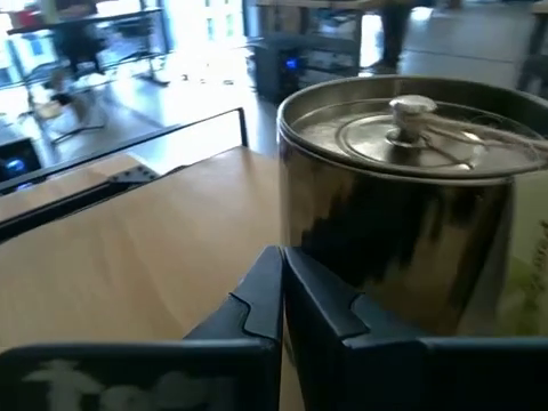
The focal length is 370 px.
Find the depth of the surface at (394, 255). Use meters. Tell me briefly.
Estimated at 0.11 metres.
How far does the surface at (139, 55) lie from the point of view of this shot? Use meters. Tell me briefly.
Its depth is about 3.58 metres.
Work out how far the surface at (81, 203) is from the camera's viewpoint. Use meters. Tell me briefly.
It's about 0.48 metres away.
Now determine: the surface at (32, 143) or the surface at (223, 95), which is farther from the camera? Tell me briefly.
The surface at (223, 95) is the more distant one.
